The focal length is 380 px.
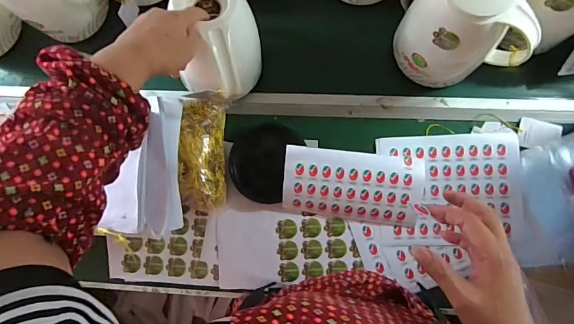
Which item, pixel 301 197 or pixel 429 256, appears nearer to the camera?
pixel 429 256

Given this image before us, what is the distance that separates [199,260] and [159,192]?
0.541 feet

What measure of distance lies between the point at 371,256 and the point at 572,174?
1.196 feet

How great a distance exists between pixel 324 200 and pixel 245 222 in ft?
0.487

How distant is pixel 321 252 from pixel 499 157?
345 mm

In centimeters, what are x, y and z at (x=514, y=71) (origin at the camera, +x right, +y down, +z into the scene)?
(38.5, -15.3, 64.5)

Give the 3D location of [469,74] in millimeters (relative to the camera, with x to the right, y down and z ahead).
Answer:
(306, -146, 638)

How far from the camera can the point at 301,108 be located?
688 mm

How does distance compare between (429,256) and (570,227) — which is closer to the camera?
(429,256)

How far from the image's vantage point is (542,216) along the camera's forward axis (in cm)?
65.4

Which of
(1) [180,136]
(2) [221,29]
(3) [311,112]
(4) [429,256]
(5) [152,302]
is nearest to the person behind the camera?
(4) [429,256]

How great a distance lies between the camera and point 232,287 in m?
0.673

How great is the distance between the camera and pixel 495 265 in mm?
343

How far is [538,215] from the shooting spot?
0.656 meters

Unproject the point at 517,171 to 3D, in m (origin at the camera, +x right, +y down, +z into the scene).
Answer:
(0.392, 0.016, 0.647)

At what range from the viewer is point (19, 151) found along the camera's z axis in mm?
319

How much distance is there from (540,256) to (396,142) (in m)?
0.310

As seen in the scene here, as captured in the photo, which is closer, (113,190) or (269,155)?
(113,190)

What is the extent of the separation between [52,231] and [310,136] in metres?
0.449

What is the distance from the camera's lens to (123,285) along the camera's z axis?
0.689 m

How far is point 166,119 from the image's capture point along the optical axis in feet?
1.937

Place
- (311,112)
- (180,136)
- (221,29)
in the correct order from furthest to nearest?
1. (311,112)
2. (180,136)
3. (221,29)

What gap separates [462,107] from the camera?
2.180ft
